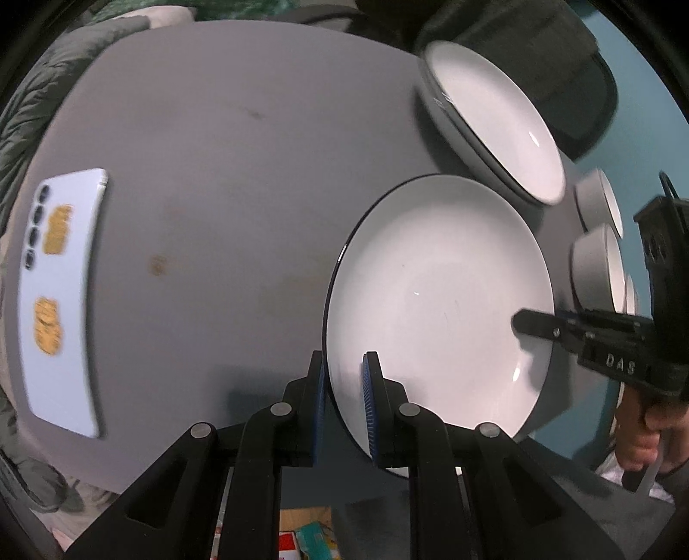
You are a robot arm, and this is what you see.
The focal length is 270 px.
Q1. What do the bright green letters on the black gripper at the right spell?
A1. The letters are pale rather than green, and they spell DAS.

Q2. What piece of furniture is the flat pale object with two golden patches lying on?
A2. Table

Q3. How far away from the viewer does point x=318, y=69 sit?
A3. Approx. 5 in

Q4. Find the real distance, not the image one, between the grey table seen at x=237, y=151 and point x=318, y=69.
A4. Approx. 3 in

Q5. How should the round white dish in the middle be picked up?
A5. Gently, by its rim

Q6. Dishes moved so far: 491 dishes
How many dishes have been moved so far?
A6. So far, 491 dishes have been moved.

